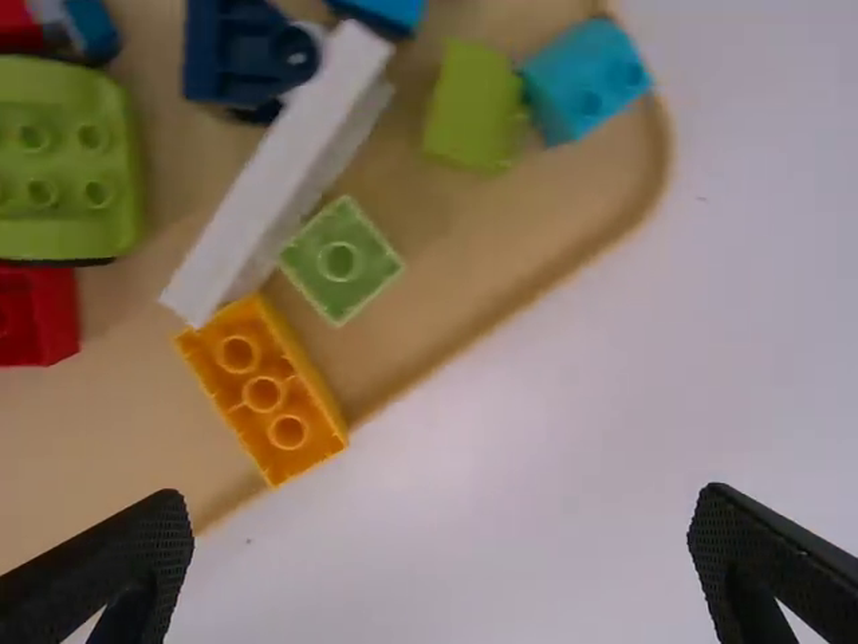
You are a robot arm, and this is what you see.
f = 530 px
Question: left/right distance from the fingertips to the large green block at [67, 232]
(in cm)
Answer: left by 11.4

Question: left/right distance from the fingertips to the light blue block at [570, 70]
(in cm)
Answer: right by 4.1

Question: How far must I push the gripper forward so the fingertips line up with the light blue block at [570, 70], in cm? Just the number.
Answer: 11.6

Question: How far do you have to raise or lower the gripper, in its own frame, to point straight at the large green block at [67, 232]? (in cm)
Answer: up by 2.9

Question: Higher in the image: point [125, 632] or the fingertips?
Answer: the fingertips

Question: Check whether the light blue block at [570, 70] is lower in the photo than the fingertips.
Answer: no

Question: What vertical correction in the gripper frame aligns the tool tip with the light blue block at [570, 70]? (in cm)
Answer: up by 7.3

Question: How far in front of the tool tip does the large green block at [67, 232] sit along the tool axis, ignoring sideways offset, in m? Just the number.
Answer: 0.085

